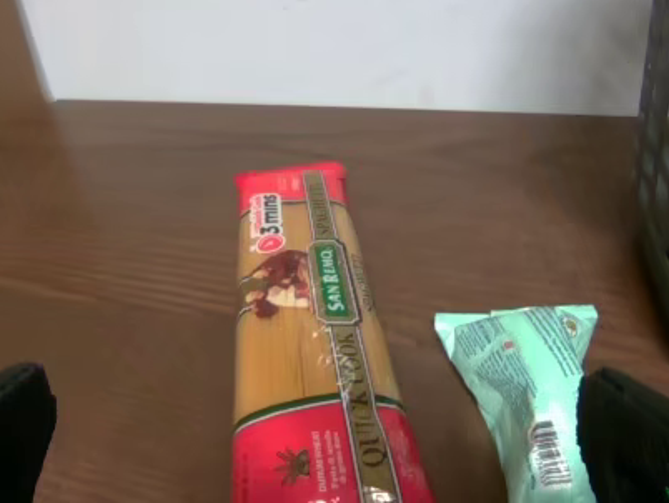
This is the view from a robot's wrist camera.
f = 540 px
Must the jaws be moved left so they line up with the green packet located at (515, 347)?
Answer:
no
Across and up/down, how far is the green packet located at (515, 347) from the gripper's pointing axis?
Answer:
98 millimetres to the right and 105 millimetres down
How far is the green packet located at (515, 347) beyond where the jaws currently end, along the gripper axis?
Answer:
133 millimetres
